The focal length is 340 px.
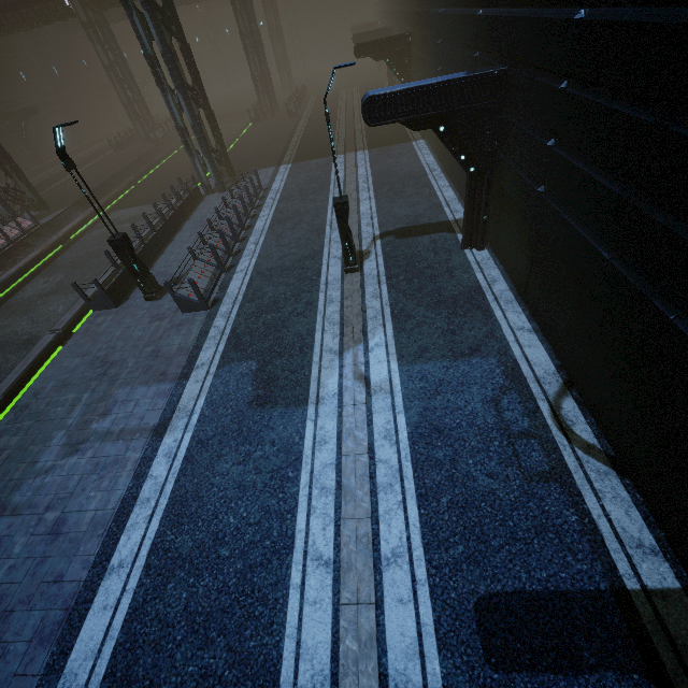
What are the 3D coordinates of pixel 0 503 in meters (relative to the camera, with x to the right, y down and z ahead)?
(-7.71, 3.58, 7.72)

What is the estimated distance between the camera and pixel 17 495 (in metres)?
7.81

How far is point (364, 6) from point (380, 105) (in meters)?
68.9

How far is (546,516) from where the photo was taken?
577cm

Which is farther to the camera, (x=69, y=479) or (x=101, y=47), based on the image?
(x=101, y=47)

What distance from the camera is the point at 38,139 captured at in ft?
126

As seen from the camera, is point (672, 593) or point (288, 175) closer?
point (672, 593)

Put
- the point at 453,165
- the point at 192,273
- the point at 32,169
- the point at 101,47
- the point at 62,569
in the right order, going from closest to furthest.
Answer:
the point at 62,569 < the point at 192,273 < the point at 453,165 < the point at 101,47 < the point at 32,169

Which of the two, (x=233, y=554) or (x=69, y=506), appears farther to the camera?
(x=69, y=506)

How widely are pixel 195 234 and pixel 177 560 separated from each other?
14689 mm

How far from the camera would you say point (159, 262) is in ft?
50.0

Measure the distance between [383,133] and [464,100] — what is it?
17463mm

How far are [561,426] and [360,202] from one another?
1314 centimetres

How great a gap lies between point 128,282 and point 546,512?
15.4 meters

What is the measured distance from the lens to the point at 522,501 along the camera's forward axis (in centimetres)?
599

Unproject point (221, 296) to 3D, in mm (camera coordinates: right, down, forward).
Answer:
(-4398, -1724, 12398)

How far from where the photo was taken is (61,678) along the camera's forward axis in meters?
5.29

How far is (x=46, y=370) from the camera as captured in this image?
36.0 ft

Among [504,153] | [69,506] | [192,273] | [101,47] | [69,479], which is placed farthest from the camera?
[101,47]

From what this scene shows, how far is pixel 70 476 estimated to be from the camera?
312 inches

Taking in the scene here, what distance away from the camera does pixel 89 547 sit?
6672 mm

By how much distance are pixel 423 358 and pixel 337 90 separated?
43.9 meters

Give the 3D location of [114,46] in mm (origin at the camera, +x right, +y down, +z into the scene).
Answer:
(-22205, -28757, 33281)
